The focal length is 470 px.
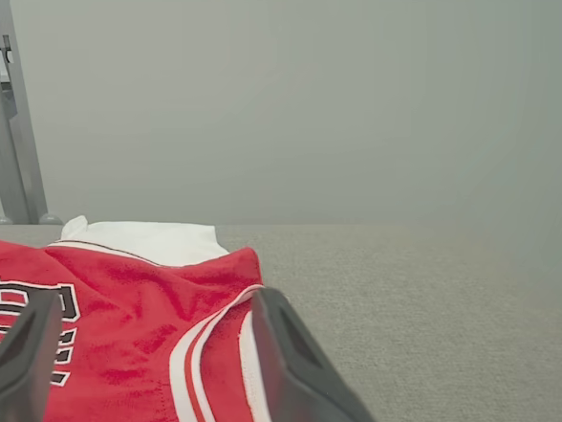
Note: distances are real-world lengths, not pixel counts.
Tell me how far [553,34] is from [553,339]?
1.471 ft

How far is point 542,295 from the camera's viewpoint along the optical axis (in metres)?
0.382

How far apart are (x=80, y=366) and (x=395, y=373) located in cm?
16.7

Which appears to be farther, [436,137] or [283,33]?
[436,137]

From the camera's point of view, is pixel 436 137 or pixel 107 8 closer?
pixel 107 8

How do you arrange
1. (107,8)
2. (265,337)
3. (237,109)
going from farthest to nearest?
(237,109) → (107,8) → (265,337)

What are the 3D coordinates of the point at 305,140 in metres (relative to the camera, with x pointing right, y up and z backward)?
(0.028, 0.093, -0.676)

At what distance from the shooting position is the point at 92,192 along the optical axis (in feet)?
2.199

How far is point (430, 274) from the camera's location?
1.244ft

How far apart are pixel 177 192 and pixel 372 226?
0.327 meters

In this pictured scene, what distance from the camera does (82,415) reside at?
0.180 metres

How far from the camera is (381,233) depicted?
1.457ft

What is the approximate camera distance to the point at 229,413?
0.209m

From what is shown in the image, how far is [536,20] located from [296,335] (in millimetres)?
660

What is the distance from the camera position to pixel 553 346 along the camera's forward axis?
319mm

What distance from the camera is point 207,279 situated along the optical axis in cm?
30.0

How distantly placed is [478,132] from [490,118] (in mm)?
21

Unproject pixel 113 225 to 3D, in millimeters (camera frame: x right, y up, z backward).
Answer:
(-134, -10, -365)

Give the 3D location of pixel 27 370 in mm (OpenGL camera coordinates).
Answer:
(-42, -27, -70)

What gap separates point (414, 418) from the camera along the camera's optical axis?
0.791 feet

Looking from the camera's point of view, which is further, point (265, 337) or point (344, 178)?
point (344, 178)

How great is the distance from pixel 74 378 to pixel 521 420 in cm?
22.0

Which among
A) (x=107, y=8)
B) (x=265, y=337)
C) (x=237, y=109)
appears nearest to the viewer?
(x=265, y=337)
